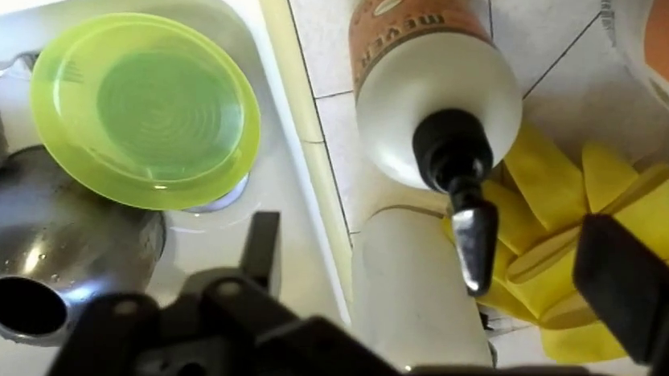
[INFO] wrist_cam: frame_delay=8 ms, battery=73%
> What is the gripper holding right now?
The gripper doesn't appear to be holding anything.
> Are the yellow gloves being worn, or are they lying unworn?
Lying unworn.
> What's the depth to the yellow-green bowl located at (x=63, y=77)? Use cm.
It's about 46.3 centimeters away.
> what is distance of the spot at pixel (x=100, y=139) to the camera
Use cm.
Somewhere near 50.6 centimeters.
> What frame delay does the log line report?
The log line reports a frame delay of 8 ms.
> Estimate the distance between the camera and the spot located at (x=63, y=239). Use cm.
I'd estimate 52.6 centimeters.
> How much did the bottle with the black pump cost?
Can't tell from the photo.
